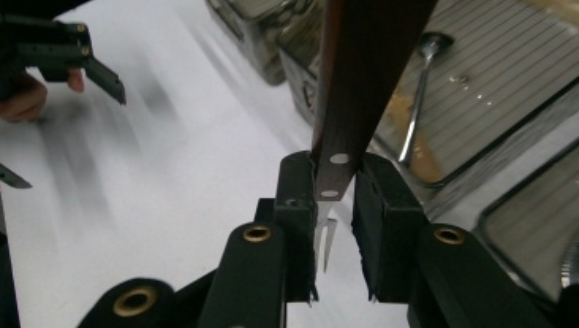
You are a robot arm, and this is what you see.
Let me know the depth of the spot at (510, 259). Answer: 21.1cm
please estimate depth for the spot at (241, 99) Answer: 32.3cm
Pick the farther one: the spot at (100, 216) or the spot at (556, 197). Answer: the spot at (100, 216)
